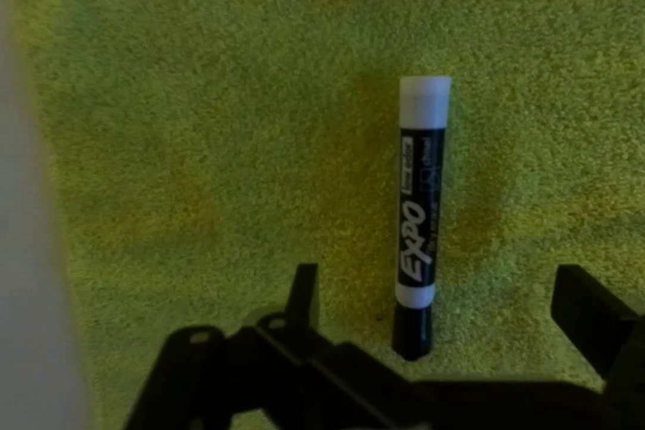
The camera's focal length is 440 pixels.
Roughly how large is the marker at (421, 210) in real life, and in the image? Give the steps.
Actual span ~ 12.2 cm
Edge pixels: (417, 360), (425, 77)
Span in pixels = sqrt((425 - 417)**2 + (360 - 77)**2) = 283 px
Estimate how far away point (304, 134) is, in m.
0.189
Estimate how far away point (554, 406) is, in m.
0.088
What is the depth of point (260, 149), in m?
0.194
